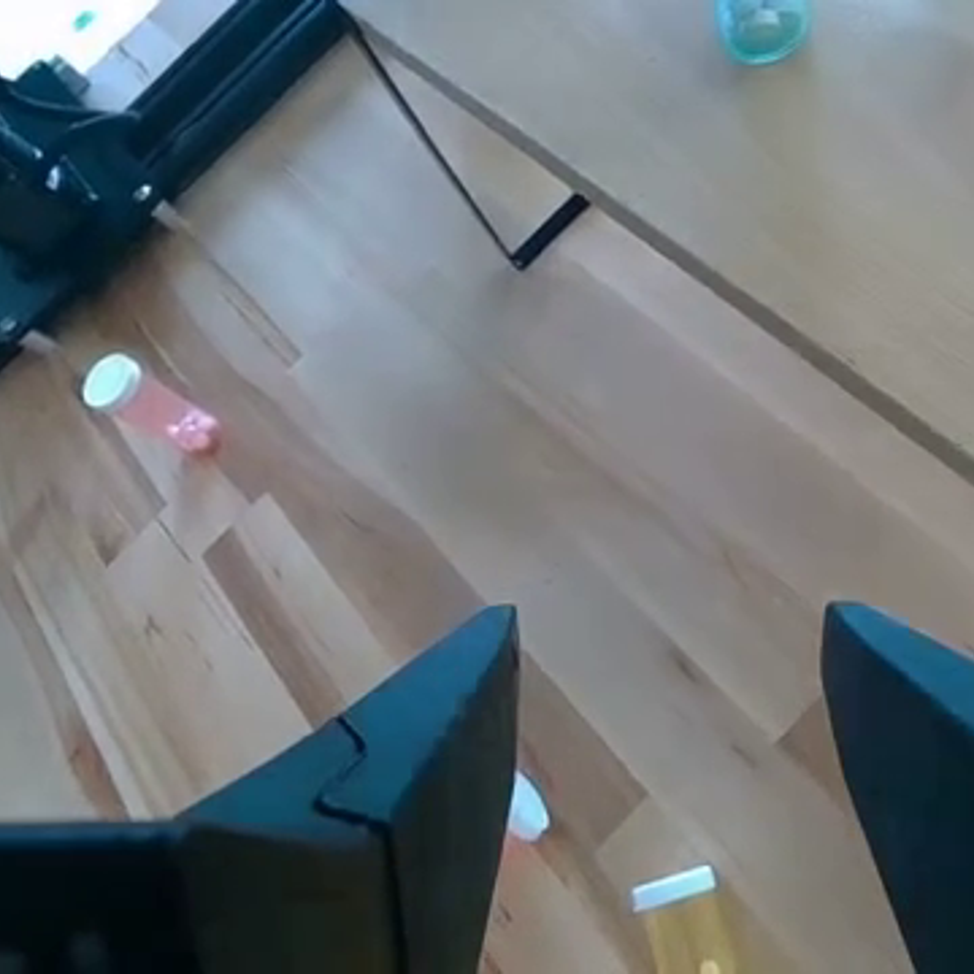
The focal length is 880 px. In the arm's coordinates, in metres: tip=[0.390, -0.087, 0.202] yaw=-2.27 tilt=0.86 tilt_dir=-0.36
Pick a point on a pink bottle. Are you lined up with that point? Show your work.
Pink bottle: at (125, 393)
Where the gripper would land if lowered straight down: (864, 799)
Offset right in the image ≈ -0.290 m
Offset up in the image ≈ 0.171 m
Image right, in the arm's axes = (cos(yaw), sin(yaw)) = (cos(-2.27), sin(-2.27)) = (-0.644, -0.765)
Image up, in the arm's axes = (-sin(yaw), cos(yaw)) = (0.765, -0.644)
Move = offset right × image right + offset up × image up = -0.290 × (-0.644, -0.765) + 0.171 × (0.765, -0.644) = (0.318, 0.112) m
Target = tip + move = (0.390, -0.087) + (0.318, 0.112) = (0.708, 0.025) m
Length of the move = √(0.318² + 0.112²) = 0.337 m
Lined up (within 0.02 m)? 0.337 ≥ 0.02, so no
